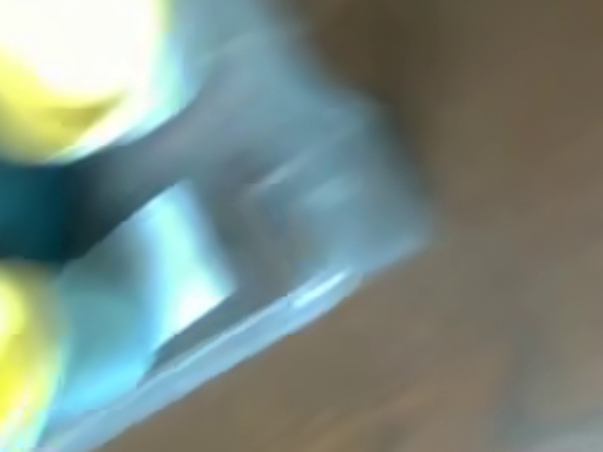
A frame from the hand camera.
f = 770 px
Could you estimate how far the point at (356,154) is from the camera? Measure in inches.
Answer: ~14.6 in
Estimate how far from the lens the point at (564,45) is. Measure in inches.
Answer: ~12.8 in
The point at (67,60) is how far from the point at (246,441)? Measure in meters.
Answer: ~0.217 m
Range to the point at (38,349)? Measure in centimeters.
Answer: ~35.3 cm
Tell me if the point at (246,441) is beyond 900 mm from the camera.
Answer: no
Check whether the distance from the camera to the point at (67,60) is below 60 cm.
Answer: yes
